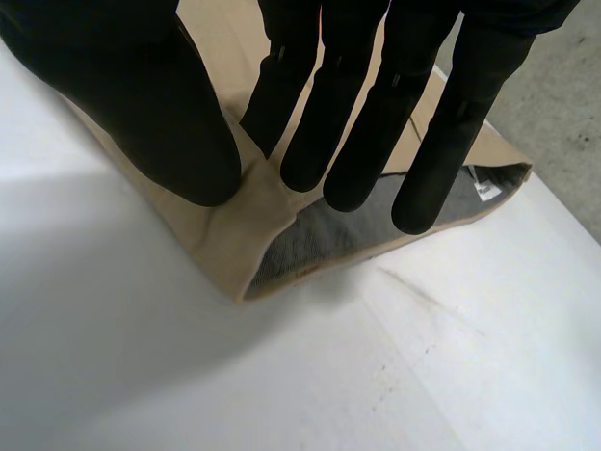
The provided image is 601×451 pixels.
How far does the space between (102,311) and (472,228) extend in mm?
259

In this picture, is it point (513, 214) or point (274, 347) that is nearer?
point (274, 347)

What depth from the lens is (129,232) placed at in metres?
0.124

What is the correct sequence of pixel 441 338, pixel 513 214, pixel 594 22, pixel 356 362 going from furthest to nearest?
pixel 594 22 → pixel 513 214 → pixel 441 338 → pixel 356 362

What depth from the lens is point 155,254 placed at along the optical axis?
0.125 m

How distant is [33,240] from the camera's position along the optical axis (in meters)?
0.106

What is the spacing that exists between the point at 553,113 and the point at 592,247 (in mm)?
201

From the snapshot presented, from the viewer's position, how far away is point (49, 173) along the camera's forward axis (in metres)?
0.120

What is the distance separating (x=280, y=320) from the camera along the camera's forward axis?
0.449 ft

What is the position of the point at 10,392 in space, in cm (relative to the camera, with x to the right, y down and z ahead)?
(-6.6, 3.8, 8.6)

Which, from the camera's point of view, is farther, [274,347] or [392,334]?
[392,334]

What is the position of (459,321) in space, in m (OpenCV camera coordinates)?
(0.085, 0.051, 0.202)

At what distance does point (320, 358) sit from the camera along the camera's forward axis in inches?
5.38

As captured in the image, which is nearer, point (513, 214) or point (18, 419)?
point (18, 419)

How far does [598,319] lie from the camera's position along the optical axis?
1.096 ft

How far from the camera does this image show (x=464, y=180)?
0.327 metres

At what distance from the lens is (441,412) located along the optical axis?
0.508 feet

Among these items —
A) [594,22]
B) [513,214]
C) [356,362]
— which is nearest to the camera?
[356,362]

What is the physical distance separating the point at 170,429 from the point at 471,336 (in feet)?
0.527

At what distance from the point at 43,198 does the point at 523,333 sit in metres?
0.259

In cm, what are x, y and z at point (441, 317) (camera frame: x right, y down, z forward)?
(7.2, 4.7, 19.5)

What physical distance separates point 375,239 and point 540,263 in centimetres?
21.9

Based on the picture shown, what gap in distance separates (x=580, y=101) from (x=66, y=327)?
2.175 ft
